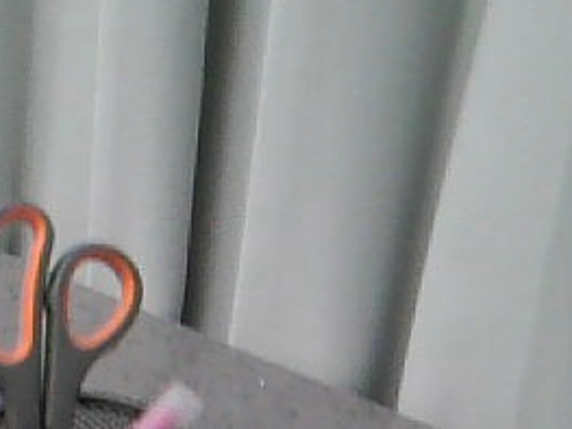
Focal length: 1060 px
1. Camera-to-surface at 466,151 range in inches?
23.2 inches.
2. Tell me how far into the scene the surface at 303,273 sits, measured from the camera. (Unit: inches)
25.8 inches.
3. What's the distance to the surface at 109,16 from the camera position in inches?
26.1 inches.
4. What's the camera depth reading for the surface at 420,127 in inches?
24.5 inches.
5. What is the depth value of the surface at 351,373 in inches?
26.2 inches.
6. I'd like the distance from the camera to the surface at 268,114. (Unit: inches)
25.0 inches.
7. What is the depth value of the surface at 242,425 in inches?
23.6 inches.
